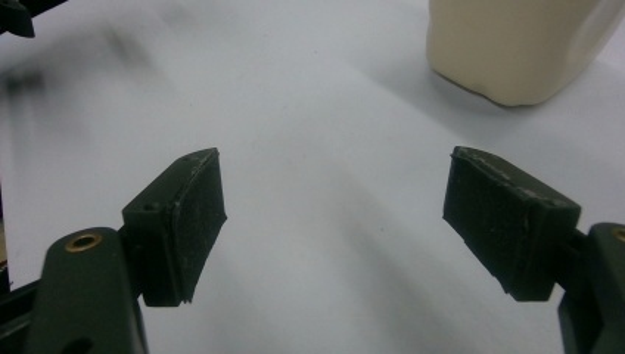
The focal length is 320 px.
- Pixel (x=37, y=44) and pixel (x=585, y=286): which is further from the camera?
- pixel (x=37, y=44)
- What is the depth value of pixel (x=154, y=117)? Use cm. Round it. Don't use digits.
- twenty-six centimetres
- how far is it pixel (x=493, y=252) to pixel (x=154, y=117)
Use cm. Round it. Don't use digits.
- twenty-six centimetres
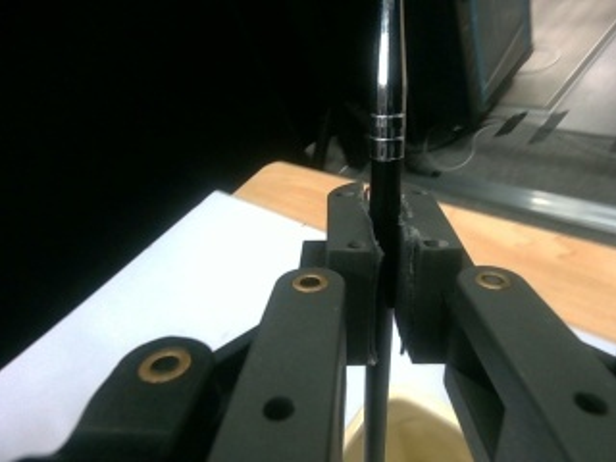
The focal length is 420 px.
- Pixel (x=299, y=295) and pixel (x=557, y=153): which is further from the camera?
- pixel (x=557, y=153)
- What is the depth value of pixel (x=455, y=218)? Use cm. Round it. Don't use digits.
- forty-four centimetres
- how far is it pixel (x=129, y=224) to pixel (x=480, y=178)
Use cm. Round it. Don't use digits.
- one hundred eight centimetres
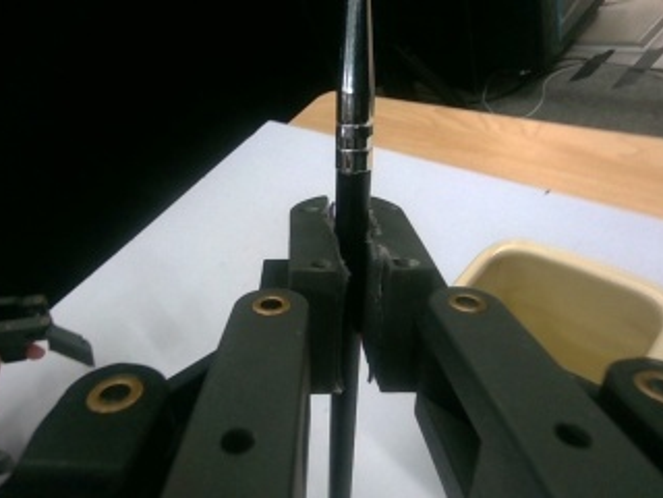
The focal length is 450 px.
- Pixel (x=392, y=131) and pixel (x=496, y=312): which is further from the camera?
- pixel (x=392, y=131)
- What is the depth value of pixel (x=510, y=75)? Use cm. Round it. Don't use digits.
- one hundred fifty-seven centimetres
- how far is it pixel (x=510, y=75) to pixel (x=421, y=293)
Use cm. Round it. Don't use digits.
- one hundred seventy-one centimetres
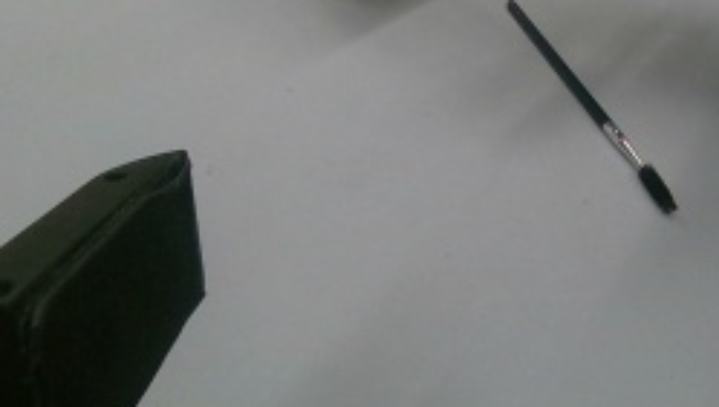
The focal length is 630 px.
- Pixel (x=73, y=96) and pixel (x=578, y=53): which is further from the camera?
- pixel (x=578, y=53)
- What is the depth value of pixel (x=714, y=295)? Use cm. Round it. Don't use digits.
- twenty-three centimetres
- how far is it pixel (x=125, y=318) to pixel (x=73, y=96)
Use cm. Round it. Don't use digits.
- twenty-two centimetres
